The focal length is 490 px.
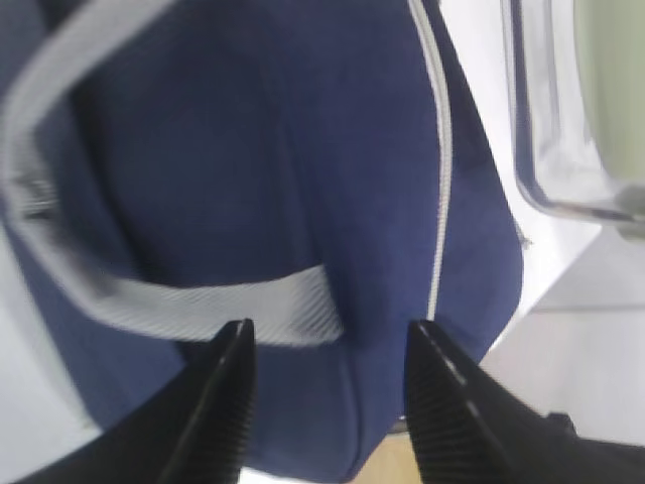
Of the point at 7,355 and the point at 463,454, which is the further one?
the point at 7,355

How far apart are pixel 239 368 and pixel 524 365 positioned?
1.151 meters

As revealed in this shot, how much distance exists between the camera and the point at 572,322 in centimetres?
97.5

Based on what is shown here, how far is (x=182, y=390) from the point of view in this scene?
8.5cm

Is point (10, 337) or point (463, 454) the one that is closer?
point (463, 454)

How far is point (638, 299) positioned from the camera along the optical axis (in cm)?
88.0

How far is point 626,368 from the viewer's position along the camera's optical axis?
953 millimetres

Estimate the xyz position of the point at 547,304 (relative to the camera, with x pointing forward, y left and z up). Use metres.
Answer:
(0.989, -0.446, -0.155)

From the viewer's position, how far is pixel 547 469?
0.063 meters

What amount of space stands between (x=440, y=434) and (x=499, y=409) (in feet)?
0.054

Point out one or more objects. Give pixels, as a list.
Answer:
- bag [251, 183]

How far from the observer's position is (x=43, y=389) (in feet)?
0.890

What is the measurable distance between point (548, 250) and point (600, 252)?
11.26 inches

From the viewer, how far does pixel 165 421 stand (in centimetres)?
7.6

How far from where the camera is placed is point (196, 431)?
73mm

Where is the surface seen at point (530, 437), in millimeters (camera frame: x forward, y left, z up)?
(72, -30, -30)
